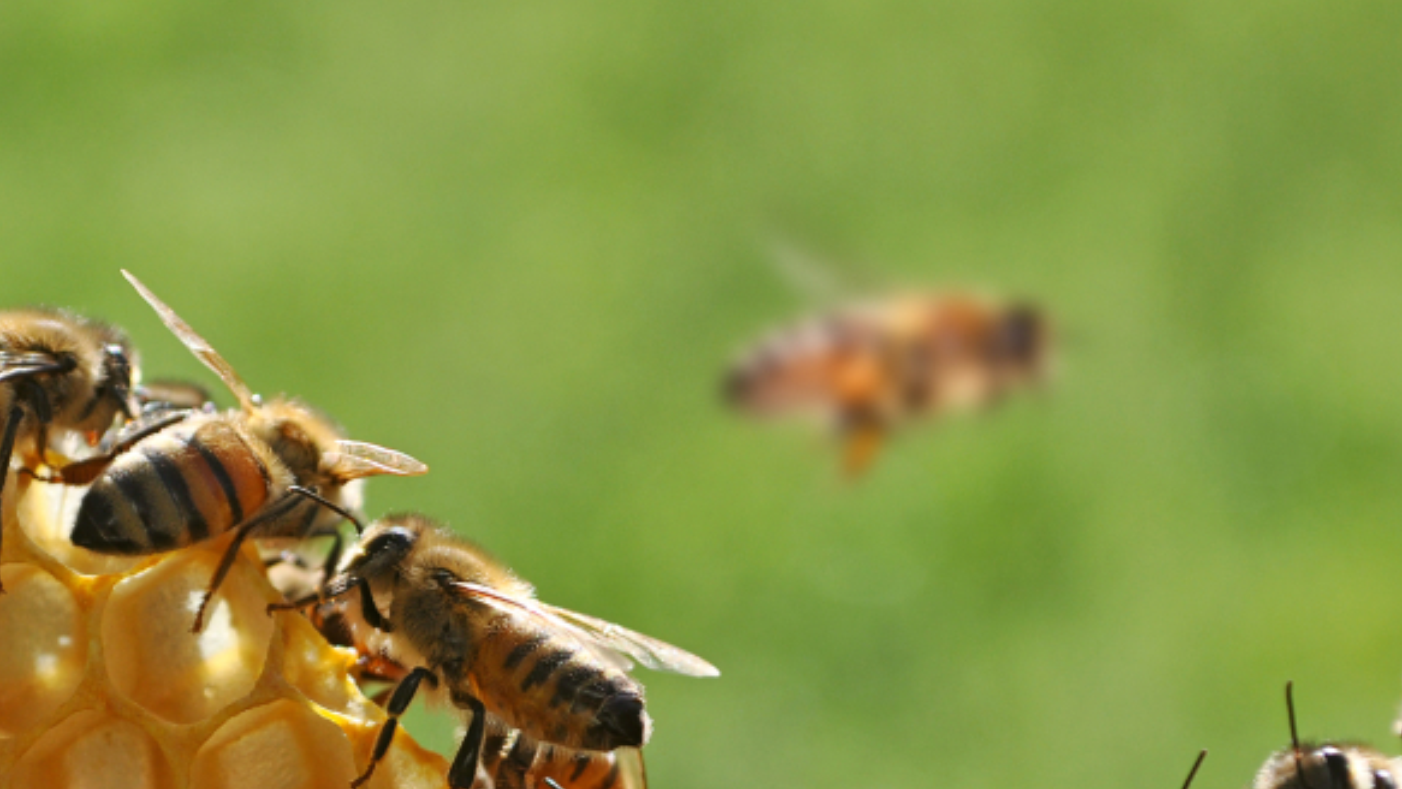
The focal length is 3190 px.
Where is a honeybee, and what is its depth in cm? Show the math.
Pixel: (491, 653)
Edges: (337, 576), (650, 730)
Size in pixels = sqrt((650 - 337)^2 + (730 - 576)^2) = 349 px
Actual size ≈ 1.1 cm
Distance = focal length * actual size / size in pixels = 3190 * 1.1 / 349 = 10.1 cm
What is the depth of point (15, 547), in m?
0.097
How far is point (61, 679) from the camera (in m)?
0.097
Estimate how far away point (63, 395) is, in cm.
10.3
